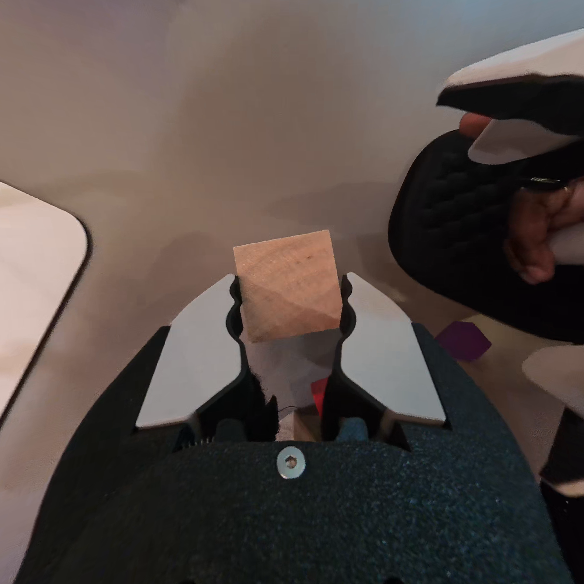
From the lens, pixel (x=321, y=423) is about 18 centimetres away.
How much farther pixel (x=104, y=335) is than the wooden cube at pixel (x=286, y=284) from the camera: 6 centimetres.
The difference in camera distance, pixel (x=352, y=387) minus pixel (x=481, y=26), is -14 centimetres.
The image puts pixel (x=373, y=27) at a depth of 20 centimetres.
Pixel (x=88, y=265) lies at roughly 19 centimetres from the camera.
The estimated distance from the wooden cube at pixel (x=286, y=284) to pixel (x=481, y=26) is 28 centimetres.
